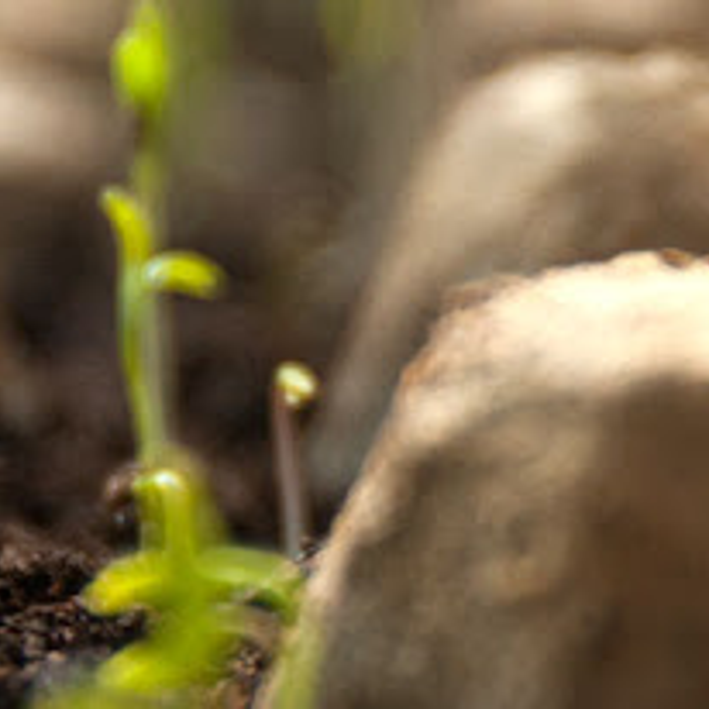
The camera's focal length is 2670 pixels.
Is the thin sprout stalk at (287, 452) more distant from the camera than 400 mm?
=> nope
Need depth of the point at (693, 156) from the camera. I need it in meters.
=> around 0.175 m
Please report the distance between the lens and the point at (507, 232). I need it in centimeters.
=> around 17.6 cm
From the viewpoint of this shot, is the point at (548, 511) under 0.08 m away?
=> nope
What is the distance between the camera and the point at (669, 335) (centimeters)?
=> around 12.3 cm
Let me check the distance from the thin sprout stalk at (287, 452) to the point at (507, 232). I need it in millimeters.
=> around 24 mm
